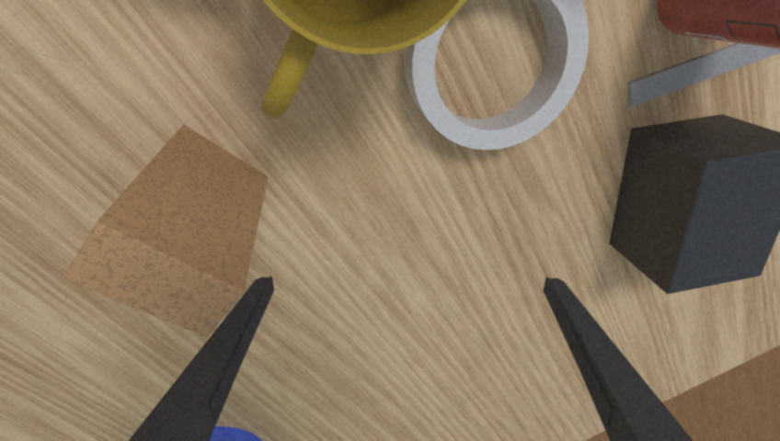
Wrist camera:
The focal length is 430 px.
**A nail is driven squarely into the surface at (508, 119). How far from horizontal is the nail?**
around 0 deg

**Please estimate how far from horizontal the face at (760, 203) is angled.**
around 0 deg

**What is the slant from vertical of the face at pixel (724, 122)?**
around 0 deg

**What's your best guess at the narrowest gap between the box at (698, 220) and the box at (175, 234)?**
around 9.7in

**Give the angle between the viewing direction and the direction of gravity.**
around 30 deg

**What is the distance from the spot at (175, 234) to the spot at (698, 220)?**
around 11.2in

